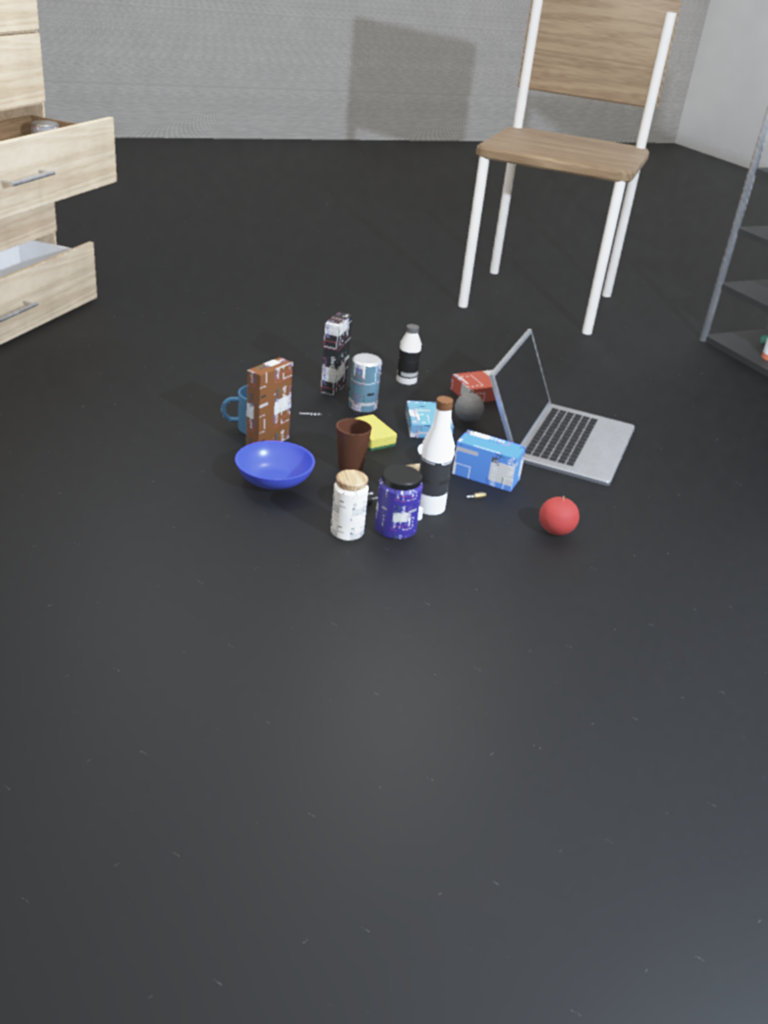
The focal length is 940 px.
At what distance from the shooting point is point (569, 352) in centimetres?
260.6

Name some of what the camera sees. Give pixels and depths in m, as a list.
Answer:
- bowl (274, 464): 1.907 m
- cup (352, 443): 1.877 m

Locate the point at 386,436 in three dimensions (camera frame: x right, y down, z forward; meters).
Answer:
(0.005, -0.162, 2.015)

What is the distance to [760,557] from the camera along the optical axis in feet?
5.916

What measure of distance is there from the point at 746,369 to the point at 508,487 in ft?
3.587

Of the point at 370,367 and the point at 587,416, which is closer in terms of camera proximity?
the point at 370,367

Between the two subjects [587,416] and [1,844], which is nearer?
[1,844]

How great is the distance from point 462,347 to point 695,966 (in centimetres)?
178.7

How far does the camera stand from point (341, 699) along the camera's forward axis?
4.484 feet

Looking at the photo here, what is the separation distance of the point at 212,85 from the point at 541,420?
304.6 centimetres

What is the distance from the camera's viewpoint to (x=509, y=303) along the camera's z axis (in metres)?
2.903

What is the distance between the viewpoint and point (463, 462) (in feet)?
6.361

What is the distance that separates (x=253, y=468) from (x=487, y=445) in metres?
0.476

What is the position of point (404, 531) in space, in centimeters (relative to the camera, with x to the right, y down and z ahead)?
(3.8, 3.6, 172.1)

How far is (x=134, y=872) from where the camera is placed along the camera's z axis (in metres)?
1.093

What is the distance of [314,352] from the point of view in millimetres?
2433

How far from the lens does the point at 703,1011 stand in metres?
1.016

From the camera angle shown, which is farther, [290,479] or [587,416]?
[587,416]
